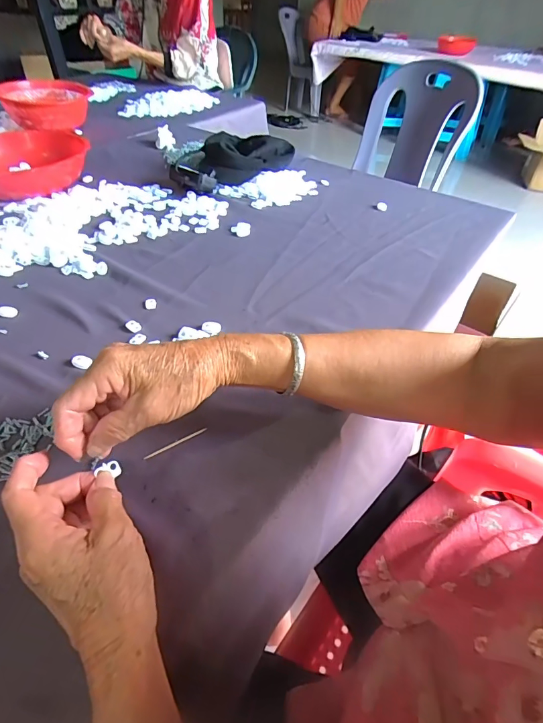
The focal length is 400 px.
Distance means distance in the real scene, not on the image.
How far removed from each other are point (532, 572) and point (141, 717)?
8.39 inches

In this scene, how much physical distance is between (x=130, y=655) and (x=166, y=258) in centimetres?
49.4

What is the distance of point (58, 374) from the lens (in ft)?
1.381

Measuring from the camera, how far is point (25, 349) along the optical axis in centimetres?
44.8

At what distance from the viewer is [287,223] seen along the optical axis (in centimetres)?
69.5

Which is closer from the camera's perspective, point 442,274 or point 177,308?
point 177,308

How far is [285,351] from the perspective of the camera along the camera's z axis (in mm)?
311

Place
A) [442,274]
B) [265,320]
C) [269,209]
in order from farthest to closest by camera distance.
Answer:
[269,209] → [442,274] → [265,320]

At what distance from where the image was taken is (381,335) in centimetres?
32.9

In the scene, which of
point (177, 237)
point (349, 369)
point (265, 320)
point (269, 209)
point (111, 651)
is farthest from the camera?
point (269, 209)

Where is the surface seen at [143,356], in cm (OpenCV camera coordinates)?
(-9.1, -0.4, 28.2)

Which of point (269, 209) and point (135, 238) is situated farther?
point (269, 209)

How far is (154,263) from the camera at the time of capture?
0.583 metres

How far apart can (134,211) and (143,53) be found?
1.061 meters

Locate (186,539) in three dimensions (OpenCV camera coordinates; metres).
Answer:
(-0.065, 0.137, 0.304)

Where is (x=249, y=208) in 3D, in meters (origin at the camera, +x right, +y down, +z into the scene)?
(-0.041, -0.282, 0.729)

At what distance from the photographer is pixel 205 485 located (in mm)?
342

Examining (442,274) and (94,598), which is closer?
(94,598)

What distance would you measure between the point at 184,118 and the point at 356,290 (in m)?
0.997

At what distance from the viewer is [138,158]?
933mm

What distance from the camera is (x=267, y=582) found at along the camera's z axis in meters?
0.325

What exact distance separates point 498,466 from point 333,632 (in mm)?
265

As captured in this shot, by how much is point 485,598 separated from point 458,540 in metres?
0.093
